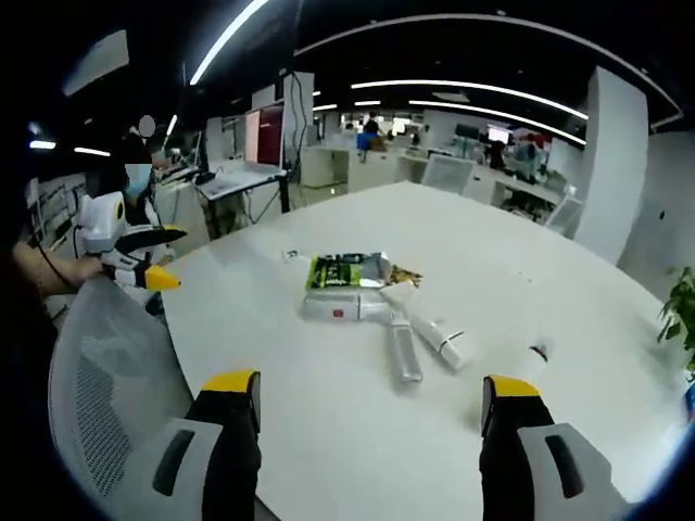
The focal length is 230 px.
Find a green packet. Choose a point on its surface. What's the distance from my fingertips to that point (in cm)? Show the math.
Where the fingertips would meet: at (379, 363), depth ≈ 12.8 cm
Green packet: at (343, 270), depth ≈ 43.6 cm
Forward = object depth - fingertip depth = 43.6 - 12.8 = 30.8 cm
Right of the fingertips ≈ -4.2 cm
Down from the fingertips ≈ -5.4 cm
Total distance = √(forward² + right² + down²) = √(30.8² + (-4.2)² + (-5.4)²) = 31.6 cm
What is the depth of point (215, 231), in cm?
148.7
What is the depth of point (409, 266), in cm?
46.6
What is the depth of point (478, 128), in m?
4.321
